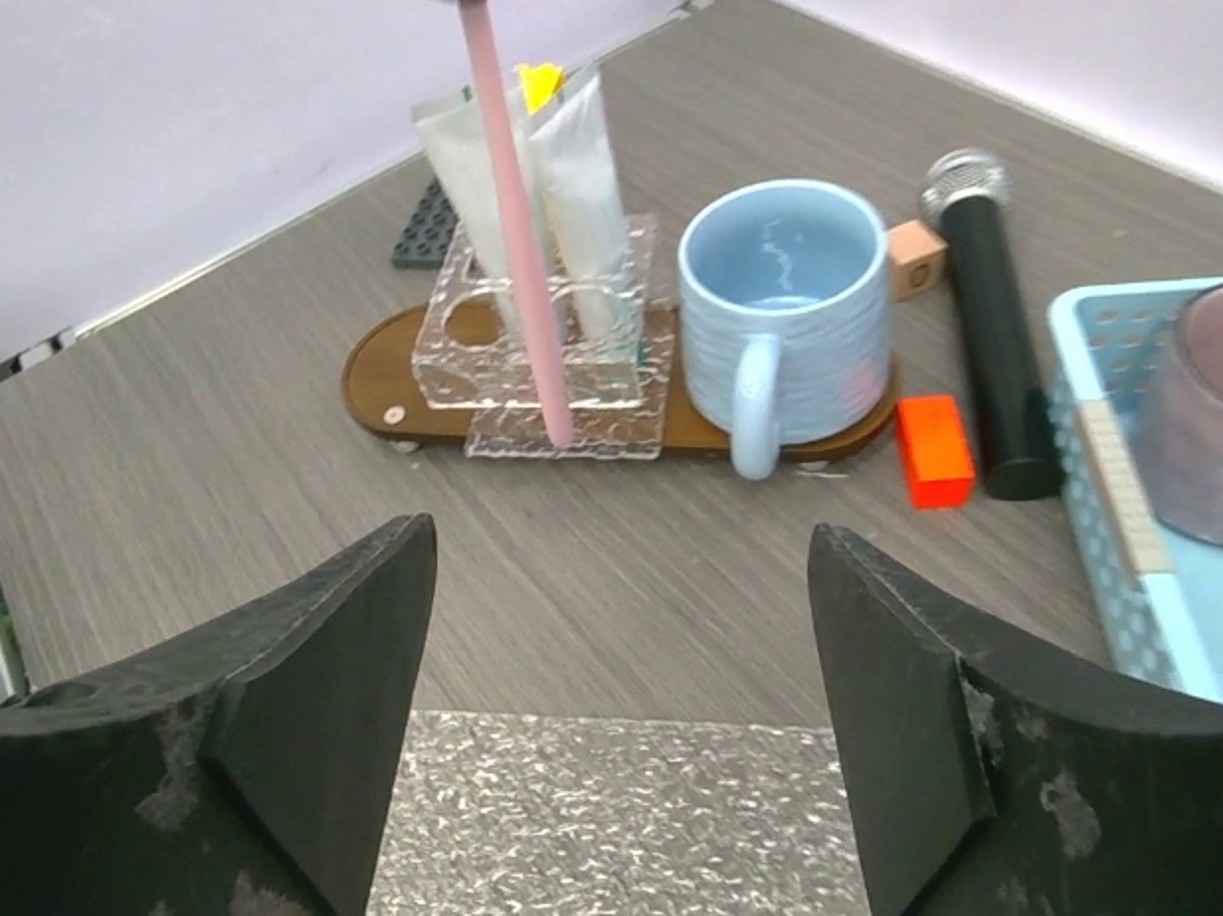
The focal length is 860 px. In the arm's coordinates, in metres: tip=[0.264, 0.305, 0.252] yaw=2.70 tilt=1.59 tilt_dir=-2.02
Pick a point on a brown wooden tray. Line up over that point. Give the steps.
Brown wooden tray: at (378, 386)
Going straight down, the gripper lands at: (705, 885)
Offset right in the picture: about -0.167 m
Offset up in the picture: about 0.253 m
Picture right, in the arm's axes = (cos(yaw), sin(yaw)) = (cos(2.70), sin(2.70)) = (-0.904, 0.427)
Picture up, in the arm's axes = (-sin(yaw), cos(yaw)) = (-0.427, -0.904)
Move = offset right * picture right + offset up * picture up = -0.167 * (-0.904, 0.427) + 0.253 * (-0.427, -0.904) = (0.043, -0.300) m
Target = tip + move = (0.264, 0.305) + (0.043, -0.300) = (0.307, 0.005) m
Distance to move = sqrt(0.043^2 + (-0.300)^2) = 0.303 m
Lined up before moving (within 0.02 m)? 0.303 >= 0.02, so no
